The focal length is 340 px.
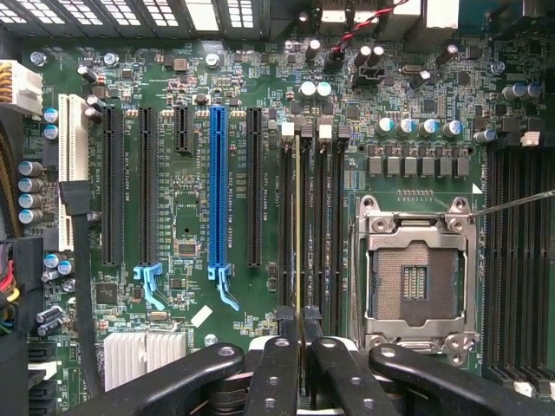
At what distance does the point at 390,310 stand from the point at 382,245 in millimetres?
40

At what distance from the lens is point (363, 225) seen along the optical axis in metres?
0.204

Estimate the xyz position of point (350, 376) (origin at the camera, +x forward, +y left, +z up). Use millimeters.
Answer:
(80, -17, -39)

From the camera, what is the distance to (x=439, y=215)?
205 mm

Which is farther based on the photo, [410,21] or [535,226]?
[535,226]

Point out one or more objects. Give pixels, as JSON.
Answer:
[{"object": "ram", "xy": [299, 217]}]

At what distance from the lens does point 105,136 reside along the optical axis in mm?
195

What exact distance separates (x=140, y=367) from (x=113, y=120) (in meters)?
0.143

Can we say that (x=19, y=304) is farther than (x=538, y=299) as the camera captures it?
No

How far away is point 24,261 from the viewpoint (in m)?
0.185

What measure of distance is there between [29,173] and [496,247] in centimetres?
27.9

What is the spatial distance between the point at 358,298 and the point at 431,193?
78 millimetres

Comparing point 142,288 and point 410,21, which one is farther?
point 142,288

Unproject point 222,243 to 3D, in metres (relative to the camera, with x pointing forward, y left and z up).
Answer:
(0.197, 0.031, -0.018)

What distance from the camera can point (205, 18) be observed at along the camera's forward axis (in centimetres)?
18.2

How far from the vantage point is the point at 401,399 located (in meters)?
0.088

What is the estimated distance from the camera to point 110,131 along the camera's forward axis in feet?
0.636

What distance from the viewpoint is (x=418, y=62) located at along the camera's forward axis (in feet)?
0.674
